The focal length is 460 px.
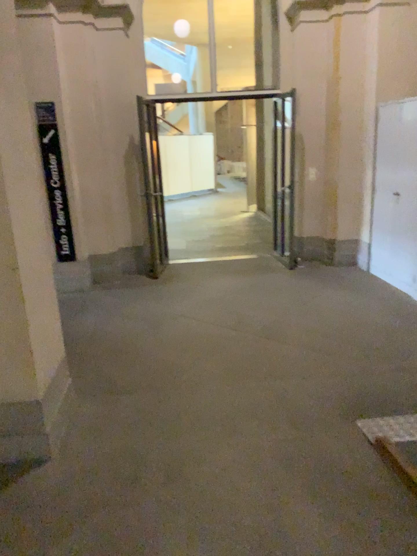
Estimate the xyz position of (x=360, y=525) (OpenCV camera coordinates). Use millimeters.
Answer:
(635, 1053, 1905)

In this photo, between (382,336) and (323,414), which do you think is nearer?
(323,414)

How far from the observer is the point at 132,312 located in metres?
4.56

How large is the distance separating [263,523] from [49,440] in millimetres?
1176

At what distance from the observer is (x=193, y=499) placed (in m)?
2.10

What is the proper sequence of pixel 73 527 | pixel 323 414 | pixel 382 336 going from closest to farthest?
pixel 73 527
pixel 323 414
pixel 382 336

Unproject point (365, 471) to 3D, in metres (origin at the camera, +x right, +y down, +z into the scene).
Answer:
(0.76, 0.97, 2.22)

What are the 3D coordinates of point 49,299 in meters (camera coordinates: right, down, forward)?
(-0.90, 0.16, 2.61)

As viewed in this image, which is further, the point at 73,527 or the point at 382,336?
the point at 382,336

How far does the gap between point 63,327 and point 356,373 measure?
2.60m

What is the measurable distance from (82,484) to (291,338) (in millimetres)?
2077

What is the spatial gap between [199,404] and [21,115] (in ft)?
6.31

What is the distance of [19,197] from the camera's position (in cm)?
223

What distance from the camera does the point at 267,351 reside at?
356 cm

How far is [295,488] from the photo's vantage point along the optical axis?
213cm

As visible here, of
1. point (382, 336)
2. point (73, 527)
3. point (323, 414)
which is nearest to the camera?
point (73, 527)

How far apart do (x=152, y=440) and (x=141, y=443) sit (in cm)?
6

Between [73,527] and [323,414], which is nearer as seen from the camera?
[73,527]

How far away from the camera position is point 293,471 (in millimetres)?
2246

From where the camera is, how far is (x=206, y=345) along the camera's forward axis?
12.3 ft

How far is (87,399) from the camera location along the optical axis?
9.77 ft

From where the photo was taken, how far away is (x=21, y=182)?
88.3 inches

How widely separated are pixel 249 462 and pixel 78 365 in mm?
1694
